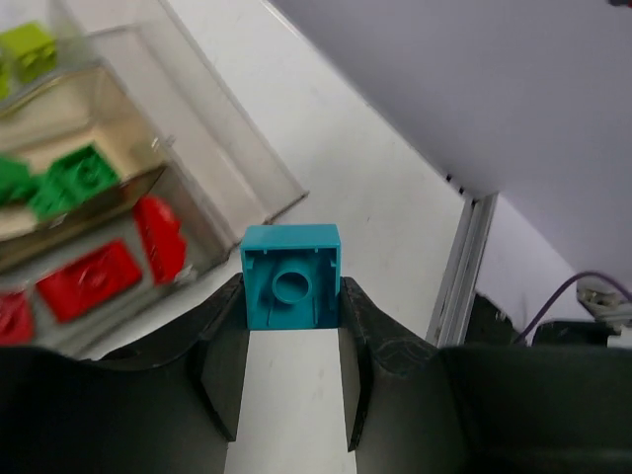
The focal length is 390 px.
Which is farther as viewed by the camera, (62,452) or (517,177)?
(517,177)

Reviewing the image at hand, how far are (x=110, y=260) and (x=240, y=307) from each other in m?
0.19

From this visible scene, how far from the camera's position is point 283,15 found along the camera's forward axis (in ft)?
1.57

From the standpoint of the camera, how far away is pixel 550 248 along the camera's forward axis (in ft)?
2.11

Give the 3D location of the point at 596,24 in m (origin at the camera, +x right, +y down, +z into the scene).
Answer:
(0.297, -0.223, 0.395)

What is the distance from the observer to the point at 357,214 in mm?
440

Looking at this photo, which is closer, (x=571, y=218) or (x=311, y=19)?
(x=311, y=19)

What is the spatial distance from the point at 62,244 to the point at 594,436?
0.32 metres

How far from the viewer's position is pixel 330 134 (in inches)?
17.80

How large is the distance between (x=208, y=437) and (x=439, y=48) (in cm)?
51.2

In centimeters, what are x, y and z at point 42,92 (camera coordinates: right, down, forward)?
(-17.0, -9.5, 24.6)

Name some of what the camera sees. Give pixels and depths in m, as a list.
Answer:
- metal rail (465, 261): 0.526 m
- cyan lego (291, 272): 0.126 m

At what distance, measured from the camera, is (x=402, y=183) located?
49.7 centimetres

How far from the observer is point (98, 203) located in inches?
10.20

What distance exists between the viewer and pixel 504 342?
501 millimetres

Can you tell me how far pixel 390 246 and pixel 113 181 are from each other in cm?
29.9

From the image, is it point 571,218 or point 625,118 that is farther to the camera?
point 571,218

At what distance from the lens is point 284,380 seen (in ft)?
1.11
